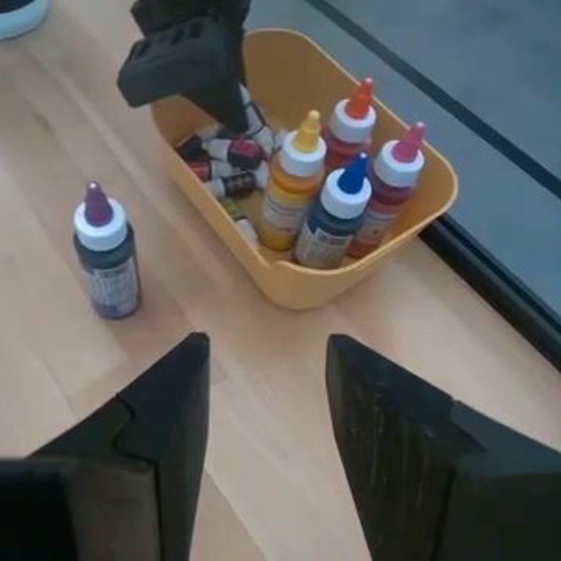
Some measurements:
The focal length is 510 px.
the orange bin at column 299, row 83 or the red-labelled bottle at column 352, row 119 nearest fingertips: the red-labelled bottle
depth of the cap at column 345, row 195: 298 mm
L/R offset from the fingertips to the cap at column 345, row 195: 59 mm to the right
